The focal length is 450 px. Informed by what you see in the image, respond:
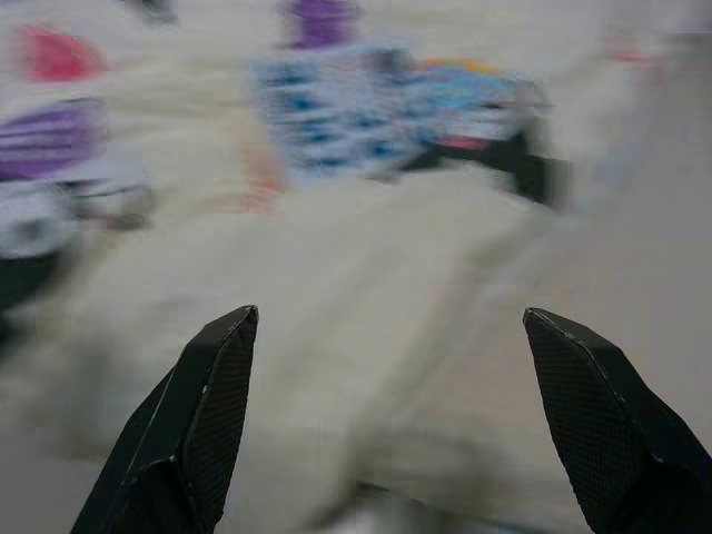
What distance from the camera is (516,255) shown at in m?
0.409

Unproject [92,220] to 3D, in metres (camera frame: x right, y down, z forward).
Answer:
(-0.221, -0.037, 0.378)

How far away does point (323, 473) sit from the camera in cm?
31.4

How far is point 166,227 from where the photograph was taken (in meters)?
0.380

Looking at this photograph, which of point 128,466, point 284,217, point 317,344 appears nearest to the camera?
point 128,466

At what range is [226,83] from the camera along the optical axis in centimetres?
50.6

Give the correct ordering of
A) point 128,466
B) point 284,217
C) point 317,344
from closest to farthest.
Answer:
1. point 128,466
2. point 317,344
3. point 284,217

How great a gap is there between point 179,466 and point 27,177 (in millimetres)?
439

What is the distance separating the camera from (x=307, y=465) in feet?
1.028

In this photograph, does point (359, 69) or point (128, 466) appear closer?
point (128, 466)

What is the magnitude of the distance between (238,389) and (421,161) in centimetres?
36.1

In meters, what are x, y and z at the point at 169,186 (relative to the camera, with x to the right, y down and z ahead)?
(-0.166, -0.070, 0.403)

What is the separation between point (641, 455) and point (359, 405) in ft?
0.902

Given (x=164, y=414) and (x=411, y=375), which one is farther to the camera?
(x=411, y=375)

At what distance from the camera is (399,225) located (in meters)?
0.377

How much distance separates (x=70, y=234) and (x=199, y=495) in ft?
1.219

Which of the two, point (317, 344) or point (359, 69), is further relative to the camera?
point (359, 69)

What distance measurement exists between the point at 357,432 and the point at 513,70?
0.459 metres

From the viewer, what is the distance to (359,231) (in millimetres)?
372

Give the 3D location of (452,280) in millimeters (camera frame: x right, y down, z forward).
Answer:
(75, 12, 355)

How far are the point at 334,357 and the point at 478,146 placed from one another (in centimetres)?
25.7

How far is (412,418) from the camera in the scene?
354mm

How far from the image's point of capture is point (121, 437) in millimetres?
70
